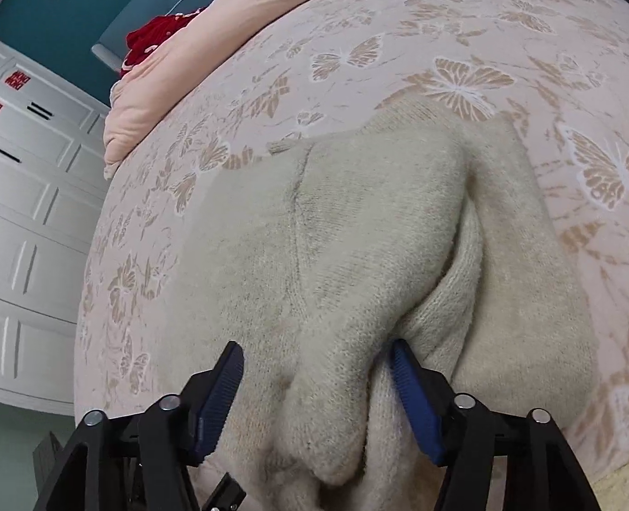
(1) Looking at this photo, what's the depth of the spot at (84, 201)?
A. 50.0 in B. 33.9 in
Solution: A
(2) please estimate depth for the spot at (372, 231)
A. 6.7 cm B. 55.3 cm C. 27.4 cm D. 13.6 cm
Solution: D
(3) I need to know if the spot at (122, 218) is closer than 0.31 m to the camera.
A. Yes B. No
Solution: B
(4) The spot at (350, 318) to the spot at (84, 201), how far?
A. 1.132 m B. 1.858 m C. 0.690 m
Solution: B
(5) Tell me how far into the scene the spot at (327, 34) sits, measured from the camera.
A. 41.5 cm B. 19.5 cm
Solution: A
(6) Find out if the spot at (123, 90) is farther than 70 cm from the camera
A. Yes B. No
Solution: A
